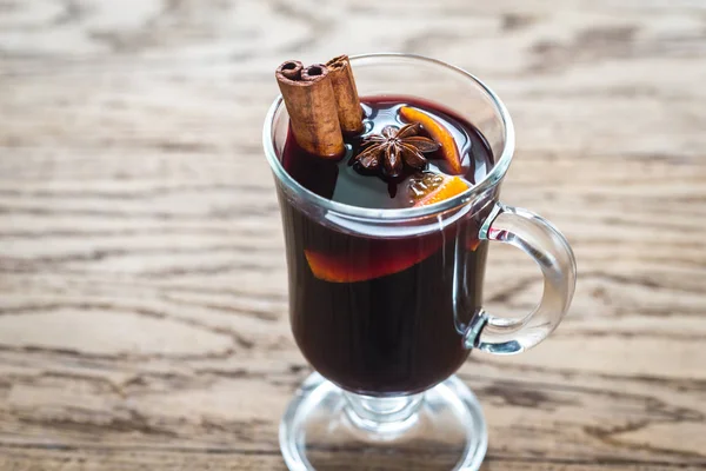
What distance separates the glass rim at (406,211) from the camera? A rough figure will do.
approx. 0.38 meters

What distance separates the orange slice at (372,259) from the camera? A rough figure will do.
approx. 0.40 meters

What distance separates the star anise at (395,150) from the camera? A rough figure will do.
approx. 0.41 meters

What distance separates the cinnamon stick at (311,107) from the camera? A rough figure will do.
approx. 0.40 meters

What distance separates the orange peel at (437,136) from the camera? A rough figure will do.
approx. 0.42 meters

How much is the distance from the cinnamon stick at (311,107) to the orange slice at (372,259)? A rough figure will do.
approx. 0.05 meters

